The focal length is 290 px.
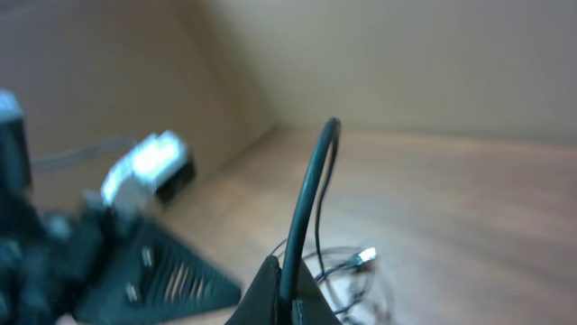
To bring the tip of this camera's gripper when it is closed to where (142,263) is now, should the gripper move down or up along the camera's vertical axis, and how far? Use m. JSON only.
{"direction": "down", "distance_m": 0.029}

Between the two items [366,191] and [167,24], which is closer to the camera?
[366,191]

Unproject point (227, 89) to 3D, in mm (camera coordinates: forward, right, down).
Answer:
(933, -185, -229)

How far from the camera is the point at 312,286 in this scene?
7.0 cm

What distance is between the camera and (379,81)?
60.6cm

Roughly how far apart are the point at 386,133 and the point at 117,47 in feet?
2.323

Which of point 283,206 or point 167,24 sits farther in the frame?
point 167,24

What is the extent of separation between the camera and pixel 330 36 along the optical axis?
0.625 m

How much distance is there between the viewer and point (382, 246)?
0.427 meters

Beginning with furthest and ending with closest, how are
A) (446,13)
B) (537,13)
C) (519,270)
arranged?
(446,13) > (537,13) > (519,270)

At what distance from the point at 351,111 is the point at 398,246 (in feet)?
1.292

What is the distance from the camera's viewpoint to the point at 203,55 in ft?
2.874

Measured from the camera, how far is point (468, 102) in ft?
1.630

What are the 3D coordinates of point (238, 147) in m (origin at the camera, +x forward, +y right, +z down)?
(0.985, -0.158, -0.047)

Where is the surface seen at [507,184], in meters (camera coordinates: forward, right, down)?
(0.416, 0.319, 0.033)

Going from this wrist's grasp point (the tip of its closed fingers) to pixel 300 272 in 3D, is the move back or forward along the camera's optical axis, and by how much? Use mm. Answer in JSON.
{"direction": "back", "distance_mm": 17}

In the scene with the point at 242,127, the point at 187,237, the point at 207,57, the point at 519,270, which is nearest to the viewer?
the point at 519,270

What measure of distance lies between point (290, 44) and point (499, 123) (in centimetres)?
48.2

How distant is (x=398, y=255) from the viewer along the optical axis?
15.80 inches

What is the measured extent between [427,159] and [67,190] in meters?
0.840

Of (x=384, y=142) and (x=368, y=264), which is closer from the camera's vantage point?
(x=368, y=264)

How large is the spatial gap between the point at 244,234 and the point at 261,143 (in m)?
0.432

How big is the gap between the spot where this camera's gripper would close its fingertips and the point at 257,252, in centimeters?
46.7

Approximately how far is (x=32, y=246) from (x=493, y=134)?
2.014ft

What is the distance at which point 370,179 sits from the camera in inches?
22.39

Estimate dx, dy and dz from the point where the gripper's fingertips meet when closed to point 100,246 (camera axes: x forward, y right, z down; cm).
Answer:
(8.0, -11.1, 1.6)

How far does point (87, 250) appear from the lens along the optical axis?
169 mm
